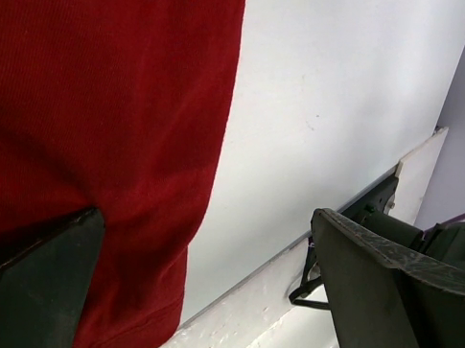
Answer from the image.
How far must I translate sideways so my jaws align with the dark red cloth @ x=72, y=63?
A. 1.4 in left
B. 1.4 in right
A
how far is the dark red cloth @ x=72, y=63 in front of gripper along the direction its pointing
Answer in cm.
1.0 cm
